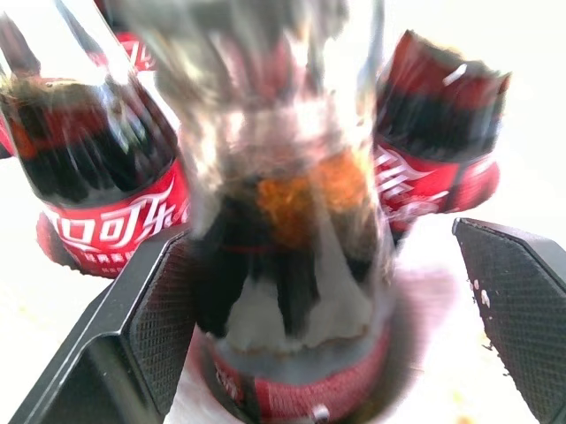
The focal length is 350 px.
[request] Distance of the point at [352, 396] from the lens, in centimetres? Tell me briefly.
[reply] Around 8.9 cm.
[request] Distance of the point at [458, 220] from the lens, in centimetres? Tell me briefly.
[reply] Around 9.8 cm.
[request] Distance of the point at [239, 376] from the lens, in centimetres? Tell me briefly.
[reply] Around 8.2 cm.
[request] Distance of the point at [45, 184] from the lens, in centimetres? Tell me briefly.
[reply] Around 9.4 cm.
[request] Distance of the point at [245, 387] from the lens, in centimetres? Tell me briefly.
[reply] Around 8.3 cm.
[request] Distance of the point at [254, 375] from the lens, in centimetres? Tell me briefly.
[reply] Around 8.0 cm.
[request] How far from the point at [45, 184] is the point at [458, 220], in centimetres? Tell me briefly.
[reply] Straight line: 11.4 cm.
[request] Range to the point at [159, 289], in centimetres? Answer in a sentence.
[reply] It's 6.7 cm away.
